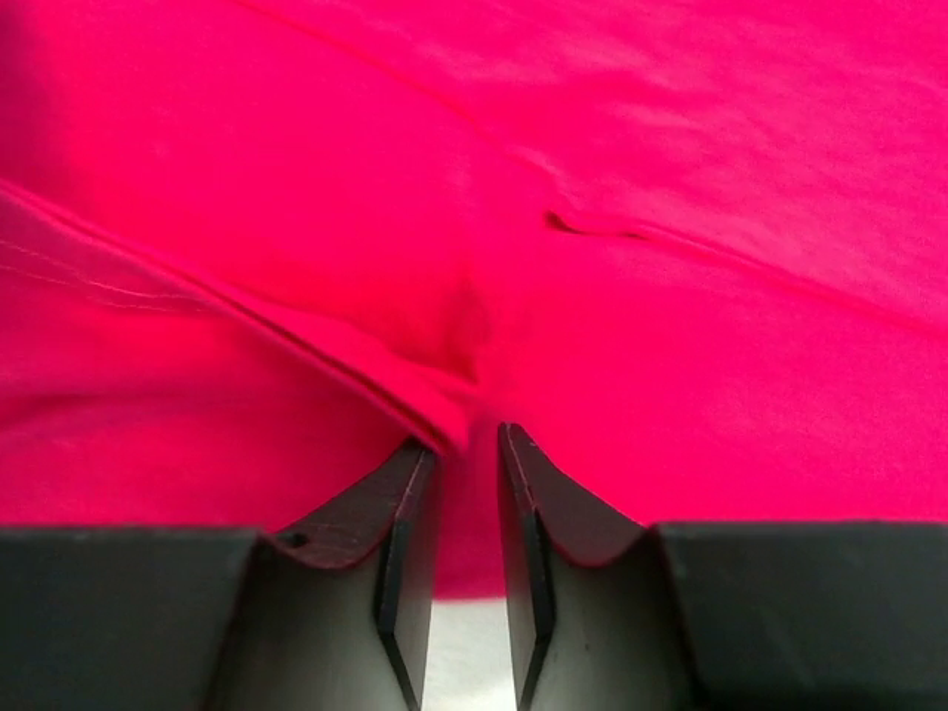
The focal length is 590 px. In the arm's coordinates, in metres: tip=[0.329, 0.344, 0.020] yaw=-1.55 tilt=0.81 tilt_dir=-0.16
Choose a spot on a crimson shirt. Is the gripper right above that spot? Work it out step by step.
Crimson shirt: at (593, 148)
Where the gripper would land: (459, 426)
Gap right in the image ≈ 0.039 m
Gap up in the image ≈ 0.074 m
Image right, in the arm's axes = (cos(yaw), sin(yaw)) = (cos(-1.55), sin(-1.55)) = (0.021, -1.000)
Image up, in the arm's axes = (-sin(yaw), cos(yaw)) = (1.000, 0.021)
Move = gap right × image right + gap up × image up = 0.039 × (0.021, -1.000) + 0.074 × (1.000, 0.021) = (0.075, -0.037) m
New position = tip + move = (0.329, 0.344) + (0.075, -0.037) = (0.404, 0.307) m
Distance to move = √(0.075² + (-0.037)²) = 0.084 m
Lined up (within 0.02 m)? 0.084 ≥ 0.02, so no
